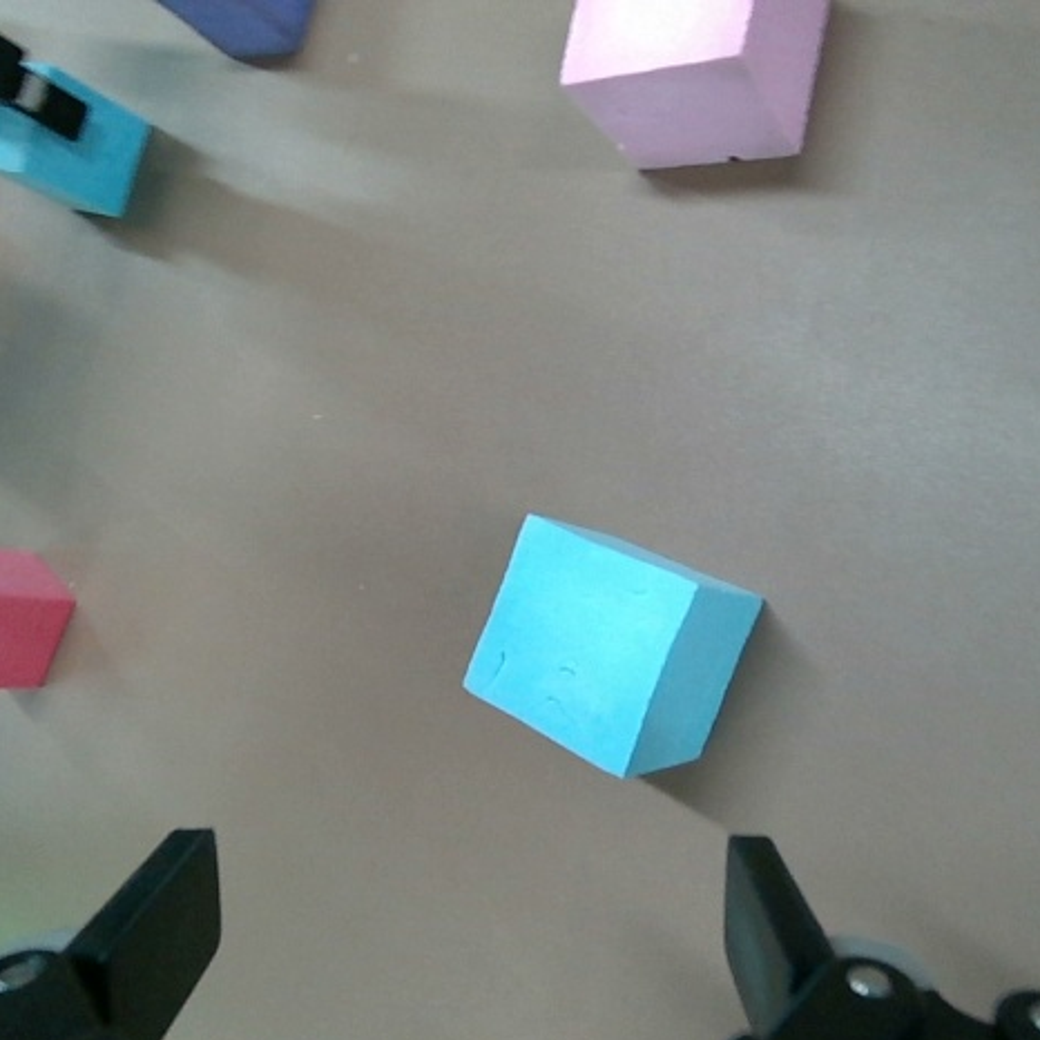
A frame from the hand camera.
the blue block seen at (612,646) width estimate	8.2 centimetres
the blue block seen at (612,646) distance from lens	25.2 centimetres
